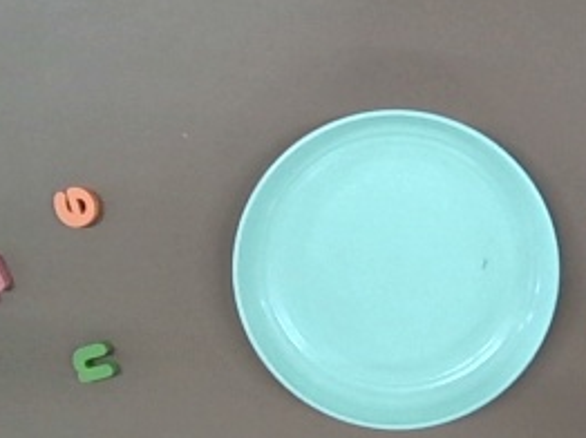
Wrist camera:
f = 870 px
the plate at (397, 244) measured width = 20 cm
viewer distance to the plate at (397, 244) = 55 cm
